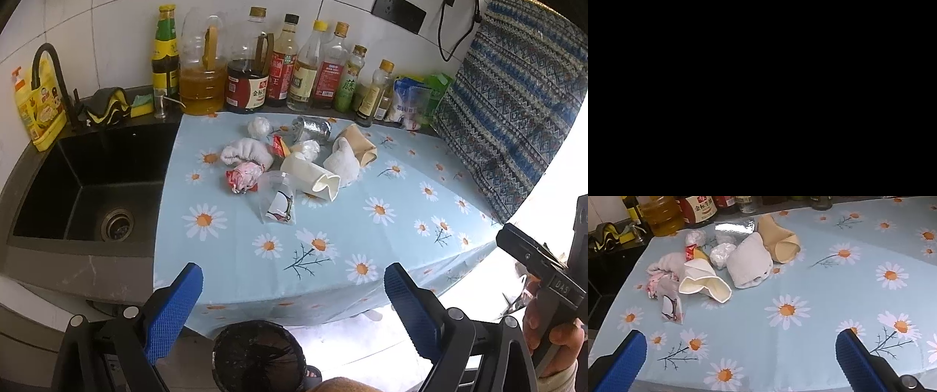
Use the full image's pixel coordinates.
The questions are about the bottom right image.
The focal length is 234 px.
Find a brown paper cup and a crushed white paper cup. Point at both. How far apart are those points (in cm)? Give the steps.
Brown paper cup: at (782, 245), depth ≈ 39.0 cm
Crushed white paper cup: at (703, 283), depth ≈ 35.7 cm
Gap across the image ≈ 14.1 cm
Depth gap = 39.0 − 35.7 = 3.3 cm
Straight-line distance = √(gap across the image² + depth gap²) = √(14.1² + 3.3²) = 14.5 cm
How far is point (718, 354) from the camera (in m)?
0.316
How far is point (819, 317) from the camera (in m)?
0.314
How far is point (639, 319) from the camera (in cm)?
41.4
